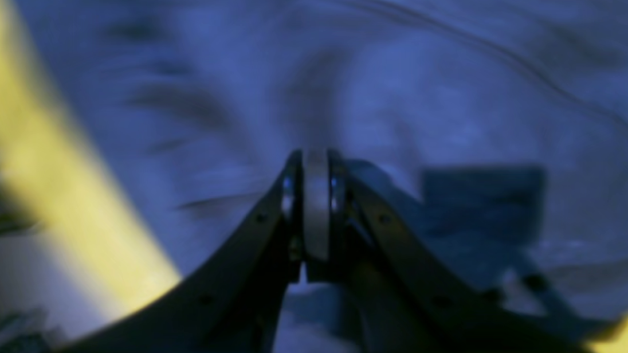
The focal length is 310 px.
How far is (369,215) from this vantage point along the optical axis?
0.273 feet

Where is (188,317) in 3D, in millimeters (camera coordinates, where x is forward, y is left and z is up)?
(53, 21, -24)

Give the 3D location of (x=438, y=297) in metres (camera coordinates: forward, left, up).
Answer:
(0.056, -0.023, -0.022)

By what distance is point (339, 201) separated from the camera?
9.3 cm

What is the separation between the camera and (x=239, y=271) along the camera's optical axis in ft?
0.21

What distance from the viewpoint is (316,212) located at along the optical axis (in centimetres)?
9.2

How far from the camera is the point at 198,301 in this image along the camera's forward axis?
0.187 feet

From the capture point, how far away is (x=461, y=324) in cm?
5.1

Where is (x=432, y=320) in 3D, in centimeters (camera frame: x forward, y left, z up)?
(5.3, -2.0, -2.5)

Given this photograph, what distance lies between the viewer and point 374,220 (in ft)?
0.27

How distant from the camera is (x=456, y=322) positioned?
51 mm

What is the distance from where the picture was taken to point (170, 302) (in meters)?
0.06
